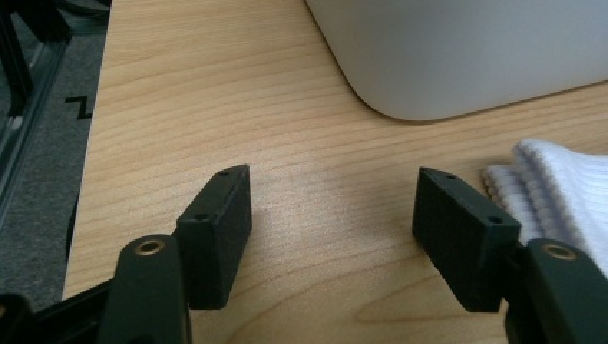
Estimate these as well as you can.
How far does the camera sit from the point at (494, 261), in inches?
3.0
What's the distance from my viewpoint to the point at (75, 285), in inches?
4.9
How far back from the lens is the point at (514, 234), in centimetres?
7.5
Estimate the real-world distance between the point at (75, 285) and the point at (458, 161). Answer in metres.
0.201
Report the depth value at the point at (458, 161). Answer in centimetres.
18.5
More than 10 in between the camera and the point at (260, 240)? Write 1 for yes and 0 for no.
0
